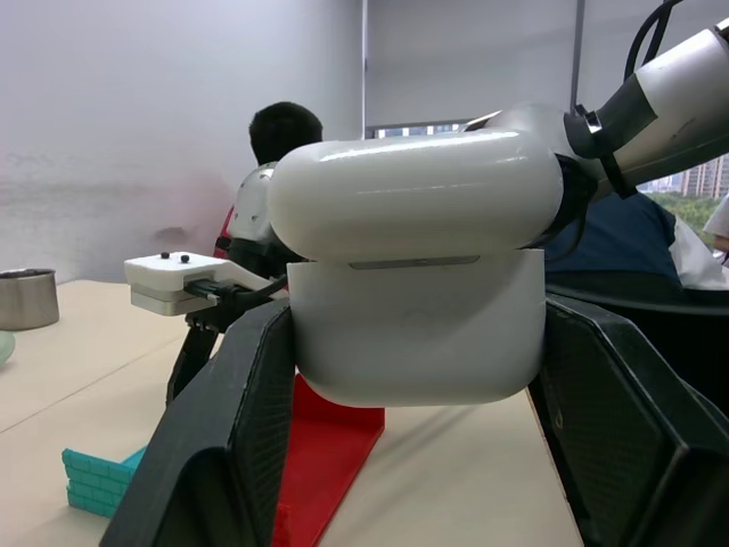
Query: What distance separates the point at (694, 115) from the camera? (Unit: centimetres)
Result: 26.1 centimetres
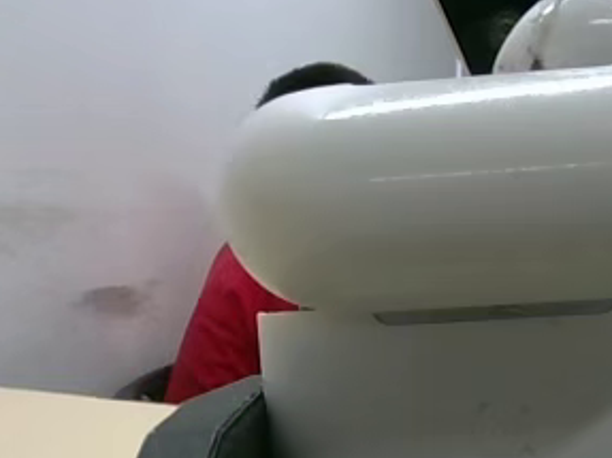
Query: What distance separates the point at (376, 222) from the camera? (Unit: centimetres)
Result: 7.7 centimetres
